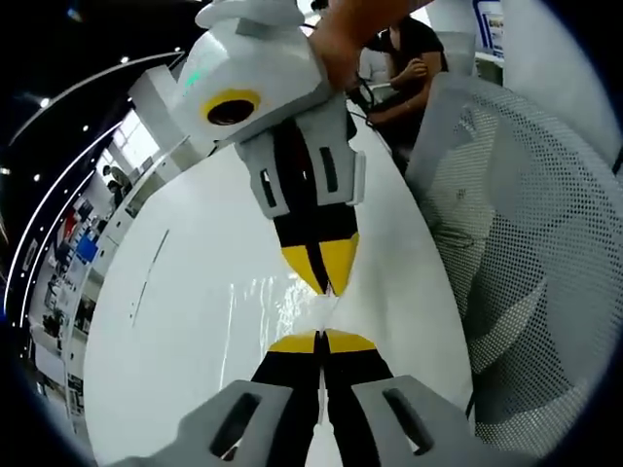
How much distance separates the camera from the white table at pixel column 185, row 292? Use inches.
Approximately 11.3 in
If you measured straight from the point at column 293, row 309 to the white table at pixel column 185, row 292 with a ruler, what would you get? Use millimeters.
Approximately 212 mm
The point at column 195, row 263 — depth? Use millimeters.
Approximately 327 mm
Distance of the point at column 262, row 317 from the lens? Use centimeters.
Approximately 21.7 cm
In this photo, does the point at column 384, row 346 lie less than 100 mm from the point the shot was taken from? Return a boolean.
False
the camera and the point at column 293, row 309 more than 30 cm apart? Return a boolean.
False
